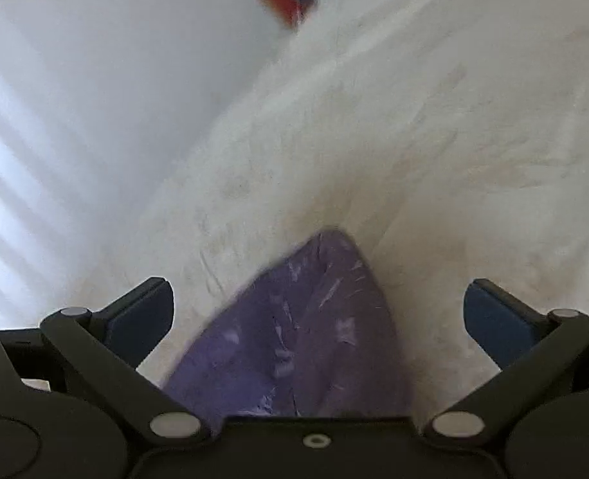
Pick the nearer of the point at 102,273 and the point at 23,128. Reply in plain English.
The point at 102,273, it seems.
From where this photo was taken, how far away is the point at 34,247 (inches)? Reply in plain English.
47.0 in from the camera.
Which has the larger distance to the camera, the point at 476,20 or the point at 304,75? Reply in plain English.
My answer is the point at 304,75.
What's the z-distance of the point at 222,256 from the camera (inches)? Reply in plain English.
It's about 17.7 in away.
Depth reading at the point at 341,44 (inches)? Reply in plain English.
The camera is 25.0 in from the point at 341,44.
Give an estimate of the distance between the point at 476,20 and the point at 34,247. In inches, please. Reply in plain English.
Around 48.3 in.
